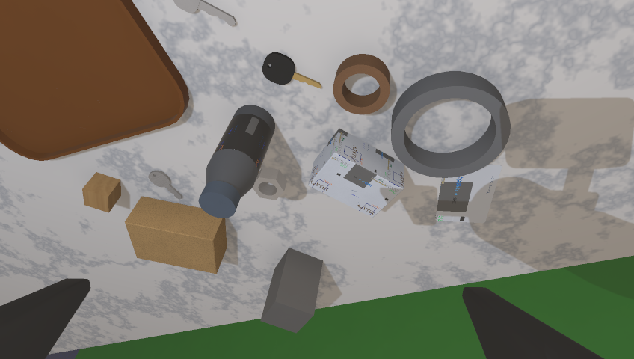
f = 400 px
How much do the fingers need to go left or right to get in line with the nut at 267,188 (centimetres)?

4.7cm to the left

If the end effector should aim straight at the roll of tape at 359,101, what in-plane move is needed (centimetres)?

4.7cm to the right; 1.2cm up

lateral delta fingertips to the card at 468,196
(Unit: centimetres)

16.9cm to the right

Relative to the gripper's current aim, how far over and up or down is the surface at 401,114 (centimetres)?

8.1cm to the right; 0.3cm up

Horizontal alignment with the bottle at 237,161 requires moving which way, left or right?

left

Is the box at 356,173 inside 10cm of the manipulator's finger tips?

no

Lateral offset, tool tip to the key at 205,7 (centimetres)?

8.0cm to the left

